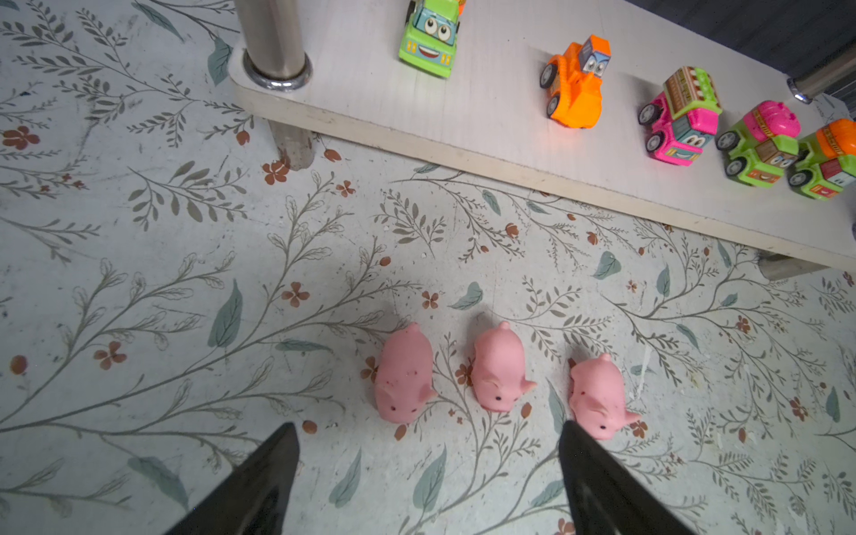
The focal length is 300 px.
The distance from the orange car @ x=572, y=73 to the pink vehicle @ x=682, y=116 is 7.9 centimeters.
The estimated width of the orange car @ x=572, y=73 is 3.7 centimeters.
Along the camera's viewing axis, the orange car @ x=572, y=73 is 17.6 centimeters out.
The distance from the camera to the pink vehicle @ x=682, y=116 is 19.0 centimeters.
